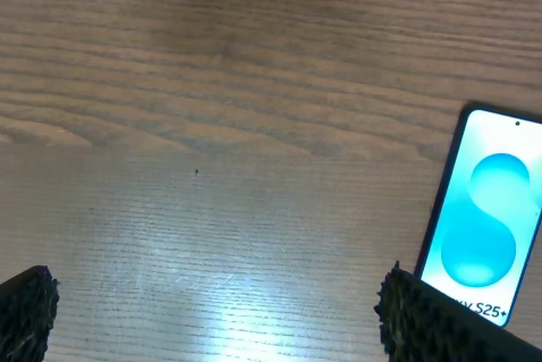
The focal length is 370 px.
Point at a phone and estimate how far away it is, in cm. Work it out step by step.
Pixel: (509, 142)
Endpoints: (438, 194), (538, 226)
Apparent span = sqrt((538 - 438)^2 + (226 - 194)^2) = 105 px
Physical span ≈ 7.7 cm
Depth = focal length * physical span / apparent span = 370 * 7.7 / 105 = 27.1 cm
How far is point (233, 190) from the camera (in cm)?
27.4
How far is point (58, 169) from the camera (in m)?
0.272
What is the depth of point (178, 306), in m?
0.283
